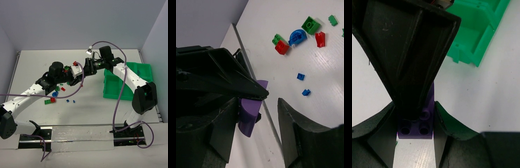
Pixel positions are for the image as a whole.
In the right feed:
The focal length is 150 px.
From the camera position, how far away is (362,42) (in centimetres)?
8.7

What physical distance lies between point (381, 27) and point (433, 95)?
0.065 m

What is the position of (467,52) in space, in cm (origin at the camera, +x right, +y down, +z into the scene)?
(6.7, -6.8, 33.8)

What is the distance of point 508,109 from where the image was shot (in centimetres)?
35.4

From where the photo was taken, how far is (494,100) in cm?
36.4

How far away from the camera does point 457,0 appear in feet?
1.226

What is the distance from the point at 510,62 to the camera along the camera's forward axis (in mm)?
392

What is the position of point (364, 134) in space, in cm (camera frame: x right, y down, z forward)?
(-3.2, 2.2, 6.6)

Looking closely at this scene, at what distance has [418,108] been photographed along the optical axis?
0.115 m

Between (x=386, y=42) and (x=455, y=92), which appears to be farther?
(x=455, y=92)

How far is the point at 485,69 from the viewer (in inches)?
15.40

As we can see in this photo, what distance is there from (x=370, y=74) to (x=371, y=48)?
360 millimetres

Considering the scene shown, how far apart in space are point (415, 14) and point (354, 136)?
73 millimetres

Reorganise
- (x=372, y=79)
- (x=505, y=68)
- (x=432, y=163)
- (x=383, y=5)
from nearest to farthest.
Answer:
(x=383, y=5)
(x=432, y=163)
(x=505, y=68)
(x=372, y=79)

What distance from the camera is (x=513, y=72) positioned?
0.382 meters

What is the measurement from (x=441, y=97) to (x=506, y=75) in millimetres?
163

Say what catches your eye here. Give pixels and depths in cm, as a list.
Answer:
- purple lego (415,125): 13.1 cm

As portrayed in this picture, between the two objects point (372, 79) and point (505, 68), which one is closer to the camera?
point (505, 68)
